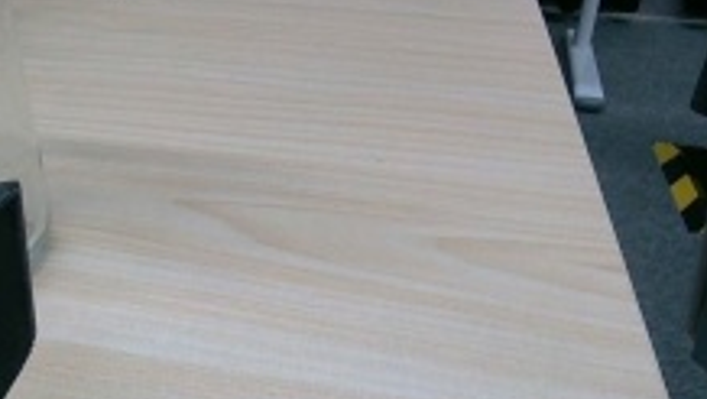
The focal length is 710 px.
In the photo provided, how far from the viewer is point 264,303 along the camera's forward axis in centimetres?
19.9

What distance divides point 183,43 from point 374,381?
0.793 ft

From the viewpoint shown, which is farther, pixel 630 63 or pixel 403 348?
pixel 630 63

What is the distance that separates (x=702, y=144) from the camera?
1.63 metres

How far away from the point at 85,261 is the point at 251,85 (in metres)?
0.14

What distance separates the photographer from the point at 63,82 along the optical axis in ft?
1.03

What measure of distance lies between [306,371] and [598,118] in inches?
65.64

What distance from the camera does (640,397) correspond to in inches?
7.08

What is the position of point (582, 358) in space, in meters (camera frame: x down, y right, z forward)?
(0.041, 0.058, 0.190)

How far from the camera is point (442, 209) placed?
0.24 meters

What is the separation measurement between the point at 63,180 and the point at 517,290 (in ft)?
0.52

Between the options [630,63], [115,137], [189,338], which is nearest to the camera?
[189,338]

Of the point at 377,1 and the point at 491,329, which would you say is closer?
the point at 491,329

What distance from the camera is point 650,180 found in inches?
58.67

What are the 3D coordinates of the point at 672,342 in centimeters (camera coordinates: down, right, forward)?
(21.0, 47.0, 109.8)

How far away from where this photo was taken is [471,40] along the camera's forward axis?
0.38 m

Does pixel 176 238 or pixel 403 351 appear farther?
pixel 176 238

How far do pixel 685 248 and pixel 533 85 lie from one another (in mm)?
1091

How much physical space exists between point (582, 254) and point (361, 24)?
21.6cm

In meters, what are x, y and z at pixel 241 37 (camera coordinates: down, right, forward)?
(-0.088, -0.061, 0.374)

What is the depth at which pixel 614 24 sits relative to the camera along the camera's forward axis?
2.30 metres

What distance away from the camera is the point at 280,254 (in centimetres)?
21.8

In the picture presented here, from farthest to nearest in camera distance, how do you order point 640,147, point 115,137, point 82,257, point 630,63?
point 630,63
point 640,147
point 115,137
point 82,257
